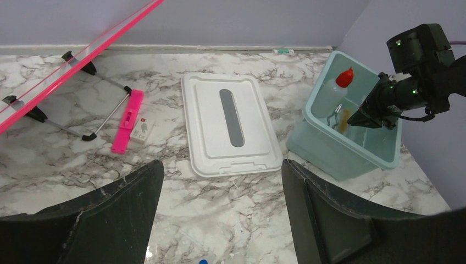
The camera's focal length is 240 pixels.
Q1. How far laterally do the gripper fingers have to travel to be aligned with the pink clip? [metres] Just the number. Use signs: + is right.
A1. -0.22

Q2. Suppose you drive the end effector forward by 0.5 metres. Would you still come up short of the pink clip? True or false?
A2. false

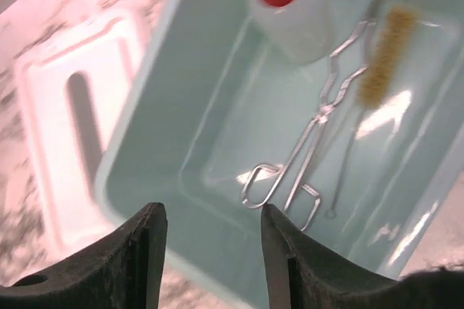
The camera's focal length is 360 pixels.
Q3. How far laterally do the gripper fingers have to travel to be aligned with the bottle at pixel (290,7)? [metres] Just the number. Positive means right.
A3. +0.05

Q4. Suppose you drive the end effector forward by 0.1 metres. Would you still come up short of the bottle at pixel (290,7)? True or false?
A4. true

